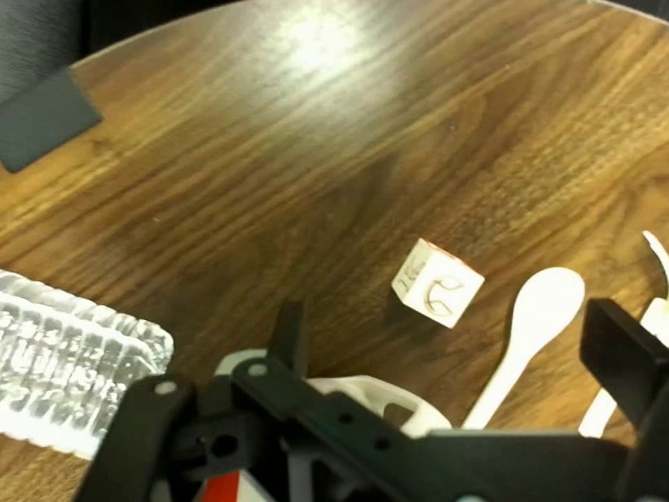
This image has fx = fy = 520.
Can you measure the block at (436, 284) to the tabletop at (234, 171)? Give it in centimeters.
It comes to 11.3cm.

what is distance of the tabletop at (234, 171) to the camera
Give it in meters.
Depth: 0.252m.

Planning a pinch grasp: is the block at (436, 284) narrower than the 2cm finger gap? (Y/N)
N.

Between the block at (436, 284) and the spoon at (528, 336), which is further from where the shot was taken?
The spoon.

